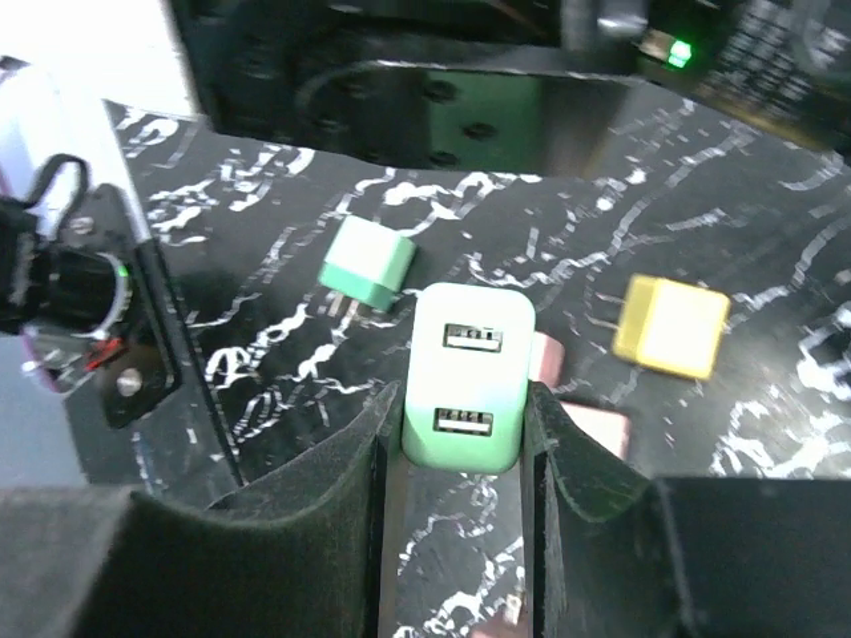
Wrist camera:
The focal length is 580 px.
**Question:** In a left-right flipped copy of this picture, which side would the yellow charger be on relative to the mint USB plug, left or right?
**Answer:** left

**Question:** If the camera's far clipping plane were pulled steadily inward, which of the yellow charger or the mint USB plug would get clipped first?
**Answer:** the yellow charger

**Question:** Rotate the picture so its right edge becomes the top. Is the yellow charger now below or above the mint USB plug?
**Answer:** above

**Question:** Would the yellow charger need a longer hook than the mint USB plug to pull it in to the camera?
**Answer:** yes

